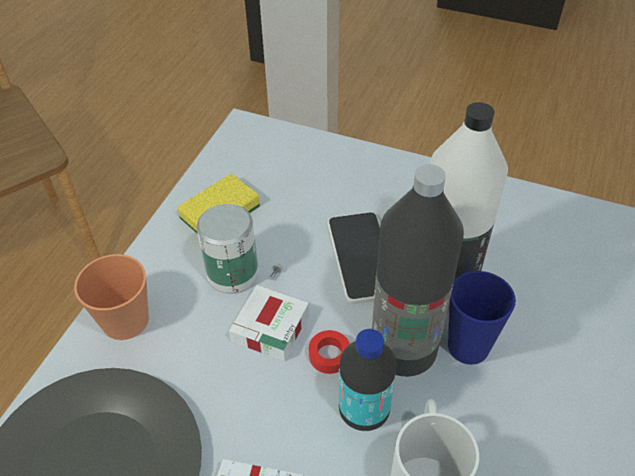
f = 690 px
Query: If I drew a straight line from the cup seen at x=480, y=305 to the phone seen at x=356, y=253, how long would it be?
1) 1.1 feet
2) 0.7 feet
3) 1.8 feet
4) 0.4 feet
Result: 2)
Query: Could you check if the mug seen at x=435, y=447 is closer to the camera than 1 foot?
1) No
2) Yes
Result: 1)
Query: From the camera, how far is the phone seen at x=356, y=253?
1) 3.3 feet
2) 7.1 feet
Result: 1)
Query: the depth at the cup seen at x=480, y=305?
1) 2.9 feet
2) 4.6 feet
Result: 1)
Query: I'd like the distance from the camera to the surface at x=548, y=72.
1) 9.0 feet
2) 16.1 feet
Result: 1)
